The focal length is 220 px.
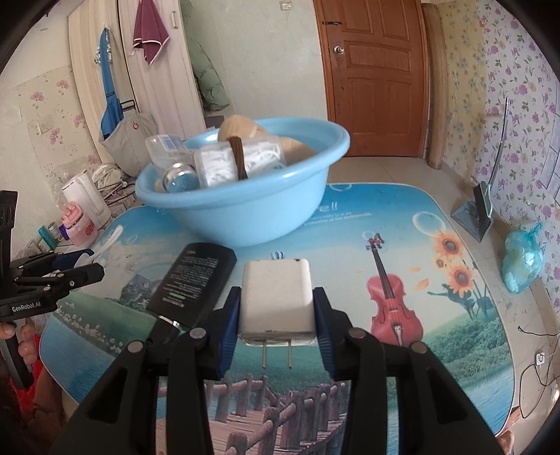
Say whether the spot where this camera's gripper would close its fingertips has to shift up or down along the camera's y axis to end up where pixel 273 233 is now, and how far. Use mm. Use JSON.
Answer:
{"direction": "up", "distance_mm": 39}

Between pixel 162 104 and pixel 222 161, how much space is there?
899 millimetres

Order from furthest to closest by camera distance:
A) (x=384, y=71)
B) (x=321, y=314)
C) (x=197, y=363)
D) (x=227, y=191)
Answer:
(x=384, y=71) → (x=227, y=191) → (x=321, y=314) → (x=197, y=363)

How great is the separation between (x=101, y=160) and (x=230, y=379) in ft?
4.46

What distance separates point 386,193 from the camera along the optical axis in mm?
274

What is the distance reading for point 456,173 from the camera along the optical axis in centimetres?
116.3

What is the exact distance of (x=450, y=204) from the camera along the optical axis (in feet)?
3.39

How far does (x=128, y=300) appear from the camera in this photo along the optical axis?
0.19 metres

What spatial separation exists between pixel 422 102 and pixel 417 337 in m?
1.88

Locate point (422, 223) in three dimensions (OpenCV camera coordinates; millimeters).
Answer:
(177, -16, 219)

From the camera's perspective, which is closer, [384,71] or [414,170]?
[384,71]

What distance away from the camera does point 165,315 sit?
14.9 cm

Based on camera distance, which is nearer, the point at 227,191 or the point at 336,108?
the point at 227,191

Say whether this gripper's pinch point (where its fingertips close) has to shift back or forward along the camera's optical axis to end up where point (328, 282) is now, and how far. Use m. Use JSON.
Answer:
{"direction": "forward", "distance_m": 0.054}

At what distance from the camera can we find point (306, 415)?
4.01 inches

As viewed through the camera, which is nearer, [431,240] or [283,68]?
[431,240]

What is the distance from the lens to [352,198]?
0.27 metres

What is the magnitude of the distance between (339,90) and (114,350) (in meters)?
1.71

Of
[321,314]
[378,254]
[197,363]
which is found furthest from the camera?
[378,254]

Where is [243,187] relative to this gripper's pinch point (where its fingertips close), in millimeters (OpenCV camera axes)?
(-24, -69, 7)

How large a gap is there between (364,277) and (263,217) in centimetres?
10.5

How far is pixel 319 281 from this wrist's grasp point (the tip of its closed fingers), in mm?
67

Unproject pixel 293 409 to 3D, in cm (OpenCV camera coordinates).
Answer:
(1.0, 11.3, 10.6)

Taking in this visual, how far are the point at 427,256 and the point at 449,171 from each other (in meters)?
1.70

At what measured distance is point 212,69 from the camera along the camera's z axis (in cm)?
94.1

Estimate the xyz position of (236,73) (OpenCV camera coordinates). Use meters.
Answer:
(-0.290, -1.140, 1.170)

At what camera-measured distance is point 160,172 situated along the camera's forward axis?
16.4cm
